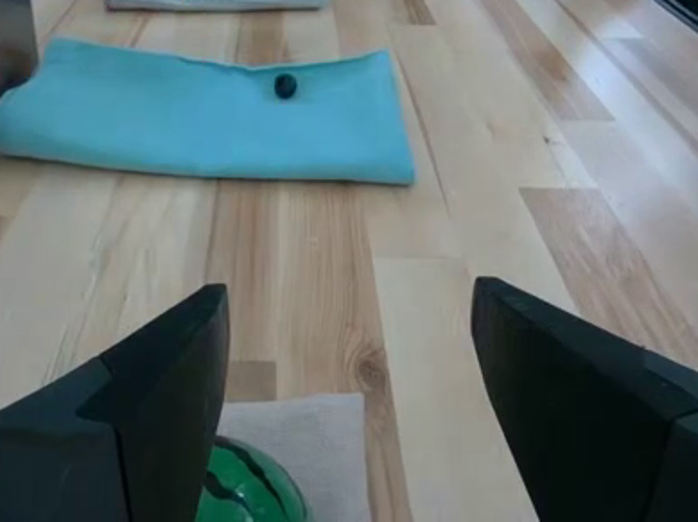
To reach the green striped toy watermelon, how far do I go left or right, up or down, forward or back? Answer in a sentence.
=> 1.9 centimetres left, 4.4 centimetres down and 0.3 centimetres back to get there.
